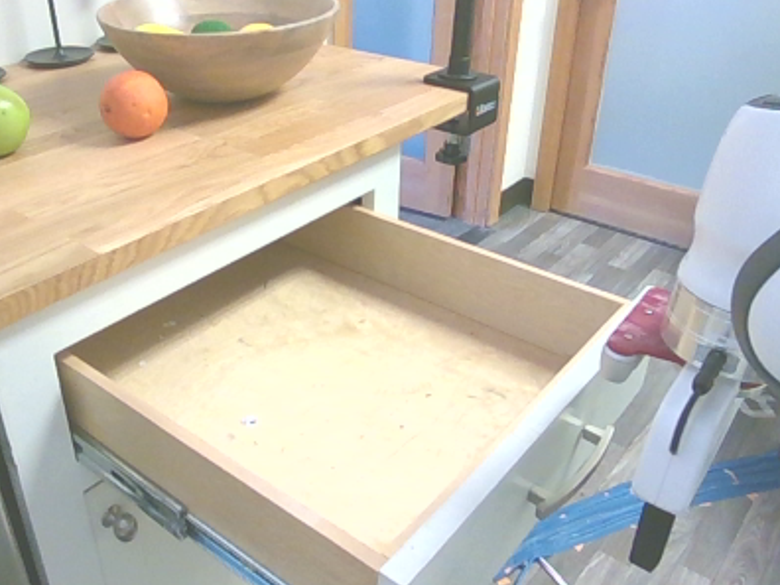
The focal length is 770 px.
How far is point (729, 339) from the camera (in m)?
0.478
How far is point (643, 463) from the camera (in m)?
0.484
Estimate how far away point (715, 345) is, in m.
0.485
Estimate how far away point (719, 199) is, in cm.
46.4
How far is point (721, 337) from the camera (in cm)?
48.1
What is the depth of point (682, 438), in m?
0.457
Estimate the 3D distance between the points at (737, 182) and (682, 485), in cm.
18.6
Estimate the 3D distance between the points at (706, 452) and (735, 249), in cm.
12.2
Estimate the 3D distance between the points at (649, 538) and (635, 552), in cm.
2.3
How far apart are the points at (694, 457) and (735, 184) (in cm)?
16.5
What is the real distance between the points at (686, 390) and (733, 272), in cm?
7.8
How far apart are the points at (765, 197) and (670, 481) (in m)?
0.180
